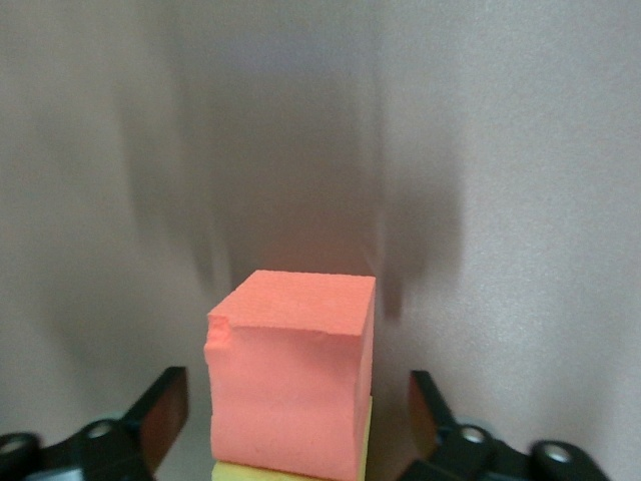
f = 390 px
pixel (201,361) range from camera (cm)	21.5
pixel (364,316) camera range (cm)	14.1
range to pixel (119,48) (cm)	17.8
real distance pixel (125,375) to pixel (42,146) (cm)	13.5
additional distance pixel (125,375) beyond pixel (136,215) (cm)	3.0
distance from camera to pixel (265,332) (cm)	13.4
